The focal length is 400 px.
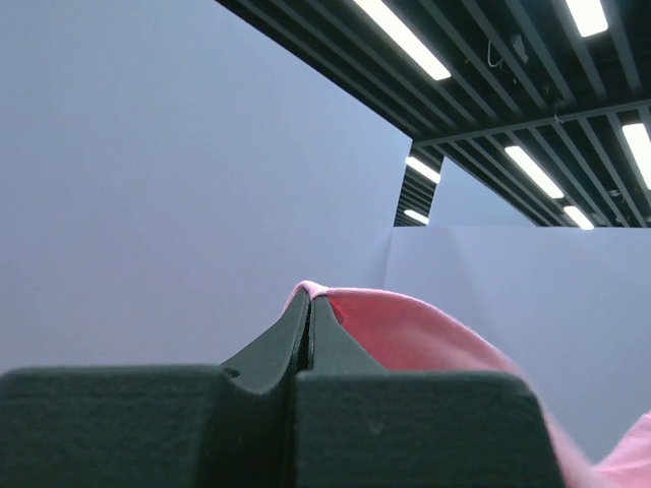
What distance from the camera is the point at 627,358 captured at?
71.1cm

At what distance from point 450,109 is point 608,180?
98.6 centimetres

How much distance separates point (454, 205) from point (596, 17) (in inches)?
33.28

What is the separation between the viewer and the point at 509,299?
35.01 inches

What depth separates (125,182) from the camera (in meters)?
0.619

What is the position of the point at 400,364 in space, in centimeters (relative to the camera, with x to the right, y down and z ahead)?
(3.0, 4.8, 16.6)

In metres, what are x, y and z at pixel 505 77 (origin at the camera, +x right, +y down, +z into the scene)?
(0.738, -0.720, 1.650)

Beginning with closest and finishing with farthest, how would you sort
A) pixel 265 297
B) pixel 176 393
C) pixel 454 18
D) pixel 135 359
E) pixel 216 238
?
pixel 176 393 < pixel 135 359 < pixel 216 238 < pixel 265 297 < pixel 454 18

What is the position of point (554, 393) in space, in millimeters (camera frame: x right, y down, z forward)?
(449, 286, 782)

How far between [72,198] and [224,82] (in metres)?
0.332

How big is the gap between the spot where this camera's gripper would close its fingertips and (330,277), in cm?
83.6

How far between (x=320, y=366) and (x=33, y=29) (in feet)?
2.175

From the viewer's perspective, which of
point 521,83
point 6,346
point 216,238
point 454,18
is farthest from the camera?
point 521,83

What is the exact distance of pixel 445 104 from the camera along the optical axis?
169.9cm

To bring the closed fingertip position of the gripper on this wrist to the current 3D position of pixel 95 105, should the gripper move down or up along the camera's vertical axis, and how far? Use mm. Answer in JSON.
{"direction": "up", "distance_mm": 228}

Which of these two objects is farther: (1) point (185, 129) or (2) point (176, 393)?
(1) point (185, 129)

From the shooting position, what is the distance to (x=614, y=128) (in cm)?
160.6

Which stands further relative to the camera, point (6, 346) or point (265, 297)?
point (265, 297)

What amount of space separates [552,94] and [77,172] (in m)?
1.688

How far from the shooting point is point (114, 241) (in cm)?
61.5

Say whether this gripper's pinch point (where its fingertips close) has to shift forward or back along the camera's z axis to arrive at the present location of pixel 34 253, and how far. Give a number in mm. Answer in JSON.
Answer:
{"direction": "forward", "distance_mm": 393}

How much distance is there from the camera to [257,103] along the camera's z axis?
78.2 cm

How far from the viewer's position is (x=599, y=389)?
73.0cm

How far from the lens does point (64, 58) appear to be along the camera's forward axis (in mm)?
545

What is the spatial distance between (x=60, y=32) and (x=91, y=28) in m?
0.040

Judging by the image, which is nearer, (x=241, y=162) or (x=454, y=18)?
(x=241, y=162)

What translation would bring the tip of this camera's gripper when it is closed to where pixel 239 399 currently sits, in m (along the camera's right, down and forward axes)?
(-0.004, 0.000, -0.107)
